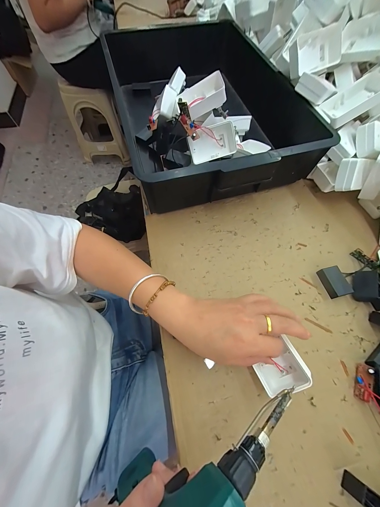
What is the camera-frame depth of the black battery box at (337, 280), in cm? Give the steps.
Opposite edges: (327, 267), (343, 296)
True size parallel to the image plane ≈ 5.4 cm
Apparent size = √((343 - 327)² + (296 - 267)²) = 33 px
Focal length ≈ 190 px
Depth = focal length · true size / apparent size = 190 · 5.4 / 33 = 31.1 cm
